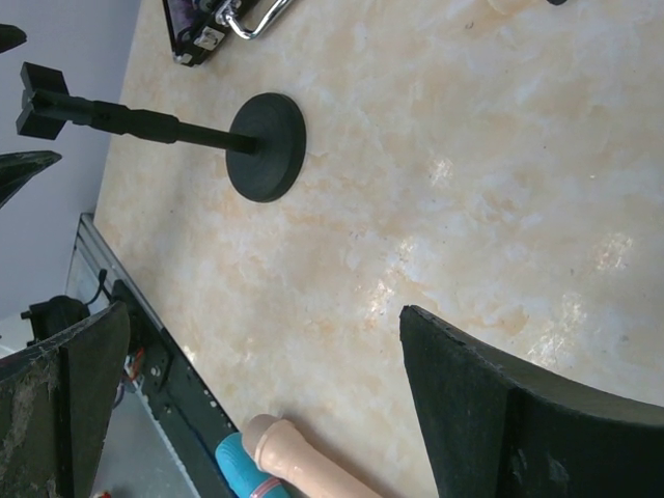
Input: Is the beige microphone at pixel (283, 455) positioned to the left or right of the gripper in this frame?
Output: right
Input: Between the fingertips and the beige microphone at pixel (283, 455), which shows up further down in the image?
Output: the beige microphone at pixel (283, 455)
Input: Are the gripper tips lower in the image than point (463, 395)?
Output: no
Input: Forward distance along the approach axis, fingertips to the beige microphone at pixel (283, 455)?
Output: 1.4 inches
